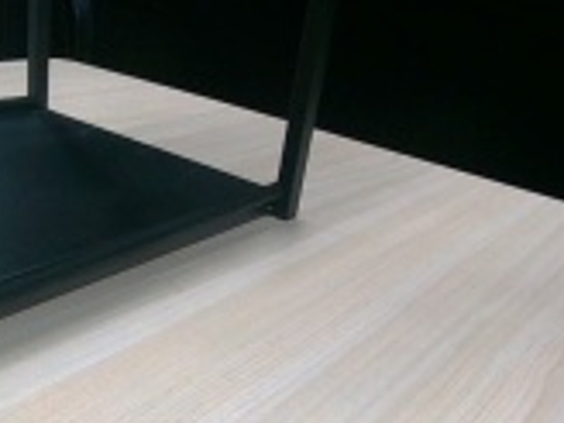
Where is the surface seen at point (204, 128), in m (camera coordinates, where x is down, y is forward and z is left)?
(-0.059, 0.541, 0.057)

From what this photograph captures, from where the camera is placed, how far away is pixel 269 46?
125.2 cm

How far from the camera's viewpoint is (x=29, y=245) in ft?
0.99

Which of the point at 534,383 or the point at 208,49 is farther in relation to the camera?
the point at 208,49

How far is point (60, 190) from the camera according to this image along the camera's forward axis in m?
0.36

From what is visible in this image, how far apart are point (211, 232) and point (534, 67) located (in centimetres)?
82.6

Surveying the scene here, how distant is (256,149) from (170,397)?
29.5 cm

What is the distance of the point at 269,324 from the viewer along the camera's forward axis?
0.952 feet

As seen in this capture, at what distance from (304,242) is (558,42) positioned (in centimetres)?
79.8

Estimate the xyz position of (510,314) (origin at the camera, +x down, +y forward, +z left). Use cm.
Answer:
(4.6, 33.6, -9.9)

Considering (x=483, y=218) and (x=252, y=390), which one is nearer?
(x=252, y=390)

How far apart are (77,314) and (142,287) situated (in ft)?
0.12

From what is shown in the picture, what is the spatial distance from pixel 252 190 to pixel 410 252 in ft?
0.28

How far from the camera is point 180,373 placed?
247 mm

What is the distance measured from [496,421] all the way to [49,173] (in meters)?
0.25

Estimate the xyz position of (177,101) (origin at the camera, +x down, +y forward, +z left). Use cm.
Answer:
(-8.8, 60.5, 8.6)

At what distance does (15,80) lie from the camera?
604mm

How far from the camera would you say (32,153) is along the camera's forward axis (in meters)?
0.41

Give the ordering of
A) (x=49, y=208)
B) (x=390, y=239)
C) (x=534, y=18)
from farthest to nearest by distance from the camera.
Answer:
(x=534, y=18) → (x=390, y=239) → (x=49, y=208)

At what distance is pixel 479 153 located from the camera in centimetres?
111.5

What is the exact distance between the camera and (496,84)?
1094mm

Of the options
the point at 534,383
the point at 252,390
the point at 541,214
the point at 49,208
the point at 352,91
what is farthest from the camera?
the point at 352,91

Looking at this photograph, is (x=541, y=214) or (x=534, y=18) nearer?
(x=541, y=214)
